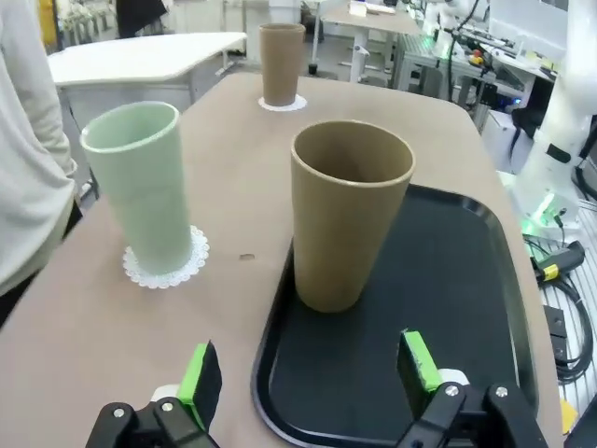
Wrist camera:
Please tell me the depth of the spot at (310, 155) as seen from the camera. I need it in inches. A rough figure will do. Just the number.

10

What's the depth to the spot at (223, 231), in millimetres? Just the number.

387

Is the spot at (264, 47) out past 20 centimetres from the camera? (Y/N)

Y.

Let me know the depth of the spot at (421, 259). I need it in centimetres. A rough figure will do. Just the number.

36

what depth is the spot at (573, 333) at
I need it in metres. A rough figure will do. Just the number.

0.44

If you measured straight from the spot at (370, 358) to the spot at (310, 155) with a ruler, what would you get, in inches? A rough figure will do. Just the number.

7

